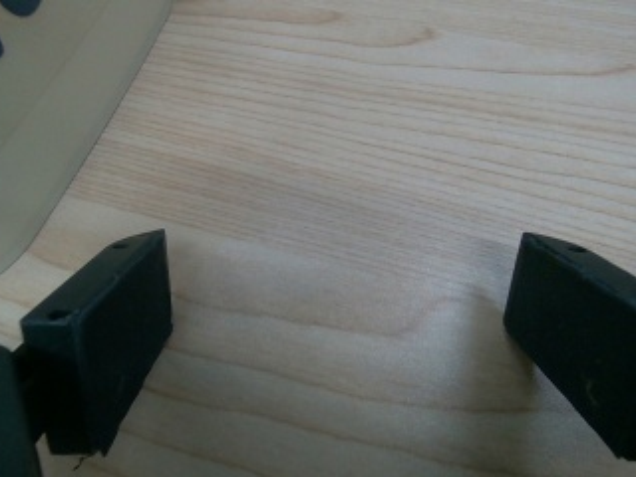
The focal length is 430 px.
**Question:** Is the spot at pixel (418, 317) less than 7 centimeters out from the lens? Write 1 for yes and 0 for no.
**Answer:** 0

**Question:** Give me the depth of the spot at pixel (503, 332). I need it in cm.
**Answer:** 10.1 centimeters from the camera.

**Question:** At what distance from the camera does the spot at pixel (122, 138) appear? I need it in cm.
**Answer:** Somewhere near 12.4 centimeters.

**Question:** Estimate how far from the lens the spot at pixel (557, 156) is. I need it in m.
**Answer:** 0.126 meters or so.

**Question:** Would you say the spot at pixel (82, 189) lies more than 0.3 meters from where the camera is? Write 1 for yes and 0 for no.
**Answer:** 0

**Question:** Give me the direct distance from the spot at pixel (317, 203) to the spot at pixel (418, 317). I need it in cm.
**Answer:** Best guess: 3.9 centimeters.

